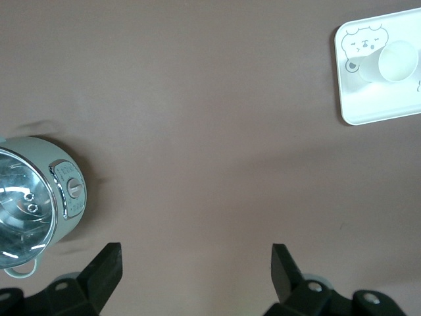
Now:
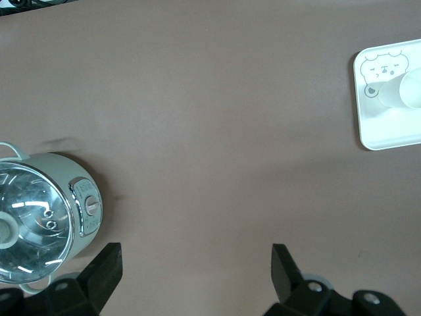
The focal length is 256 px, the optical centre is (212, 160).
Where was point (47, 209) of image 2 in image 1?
[27, 193]
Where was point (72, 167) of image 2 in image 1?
[51, 150]
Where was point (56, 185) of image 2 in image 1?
[36, 169]
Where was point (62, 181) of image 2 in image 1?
[42, 164]
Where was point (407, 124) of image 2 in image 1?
[386, 99]
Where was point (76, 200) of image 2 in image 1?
[58, 184]
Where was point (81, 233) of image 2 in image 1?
[64, 216]
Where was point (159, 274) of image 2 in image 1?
[147, 254]
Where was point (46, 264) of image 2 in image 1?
[31, 249]
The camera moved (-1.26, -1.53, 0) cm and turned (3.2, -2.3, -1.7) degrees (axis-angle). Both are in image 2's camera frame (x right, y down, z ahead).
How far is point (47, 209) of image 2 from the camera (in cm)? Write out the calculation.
Same point in image 1: (27, 193)
Lens distortion: small
Without the rotation = (27, 193) rotated by (-3.2, 2.3, 1.7) degrees = (40, 201)
Parallax in y = 201 - 209 = -8 px, too small to triangulate
Estimated depth ≈ 54.9 cm
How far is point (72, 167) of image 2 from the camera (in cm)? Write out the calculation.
Same point in image 1: (51, 150)
Lens distortion: small
Without the rotation = (51, 150) rotated by (-3.2, 2.3, 1.7) degrees = (65, 160)
Parallax in x = 65 - 72 = -7 px, too small to triangulate
Estimated depth ≈ 54.4 cm
